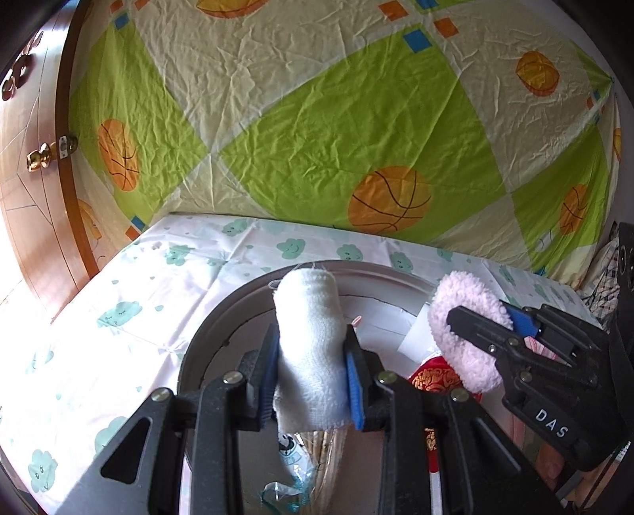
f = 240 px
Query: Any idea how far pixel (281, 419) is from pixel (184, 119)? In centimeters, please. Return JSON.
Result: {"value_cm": 44.2}
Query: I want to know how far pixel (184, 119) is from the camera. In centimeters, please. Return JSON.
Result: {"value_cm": 31.5}
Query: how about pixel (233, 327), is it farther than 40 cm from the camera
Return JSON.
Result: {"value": false}
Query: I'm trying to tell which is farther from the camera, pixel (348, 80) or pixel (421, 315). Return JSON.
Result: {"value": "pixel (348, 80)"}
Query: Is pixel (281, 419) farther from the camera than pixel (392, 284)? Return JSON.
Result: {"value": false}
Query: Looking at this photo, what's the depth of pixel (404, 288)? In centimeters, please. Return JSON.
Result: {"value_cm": 24.8}
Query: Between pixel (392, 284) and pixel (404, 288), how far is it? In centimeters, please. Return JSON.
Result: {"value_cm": 1.4}
